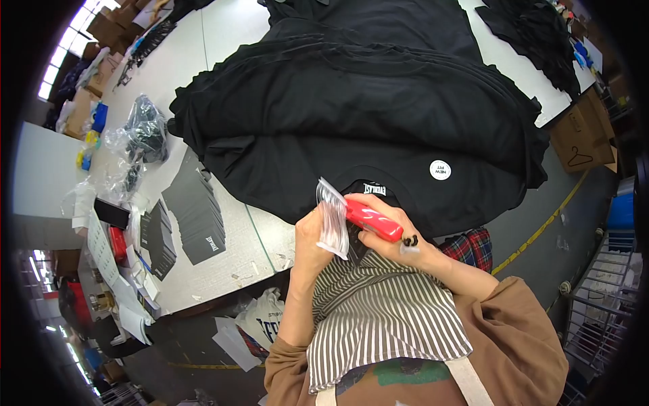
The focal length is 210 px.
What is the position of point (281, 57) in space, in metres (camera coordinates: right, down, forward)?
(-0.094, -0.266, 0.302)

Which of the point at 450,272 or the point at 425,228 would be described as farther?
the point at 425,228

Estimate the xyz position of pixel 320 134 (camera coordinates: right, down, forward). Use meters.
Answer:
(-0.022, -0.124, 0.356)

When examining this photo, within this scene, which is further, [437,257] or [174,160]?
[174,160]

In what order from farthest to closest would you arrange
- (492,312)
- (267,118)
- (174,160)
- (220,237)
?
(174,160), (220,237), (267,118), (492,312)

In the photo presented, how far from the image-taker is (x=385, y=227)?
0.879 feet

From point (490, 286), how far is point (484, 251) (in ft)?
1.282

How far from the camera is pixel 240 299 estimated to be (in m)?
1.197

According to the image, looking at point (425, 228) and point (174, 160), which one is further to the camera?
point (174, 160)

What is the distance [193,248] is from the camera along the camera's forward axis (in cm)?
41.3

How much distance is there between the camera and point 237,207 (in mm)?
415

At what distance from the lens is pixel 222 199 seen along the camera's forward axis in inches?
16.57

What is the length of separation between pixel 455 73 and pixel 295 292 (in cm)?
46.0

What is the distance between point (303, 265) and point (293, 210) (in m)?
0.105

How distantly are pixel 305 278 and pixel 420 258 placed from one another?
17.3 cm

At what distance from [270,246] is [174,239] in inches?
12.12

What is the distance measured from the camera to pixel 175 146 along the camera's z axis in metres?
0.462

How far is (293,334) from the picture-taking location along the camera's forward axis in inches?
12.67

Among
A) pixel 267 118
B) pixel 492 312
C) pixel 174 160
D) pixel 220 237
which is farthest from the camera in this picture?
pixel 174 160

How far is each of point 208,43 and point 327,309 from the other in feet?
3.255

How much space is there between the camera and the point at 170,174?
46.7 centimetres

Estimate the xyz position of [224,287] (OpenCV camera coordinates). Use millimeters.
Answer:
(-252, 193, 408)

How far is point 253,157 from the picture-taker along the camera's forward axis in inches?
13.89
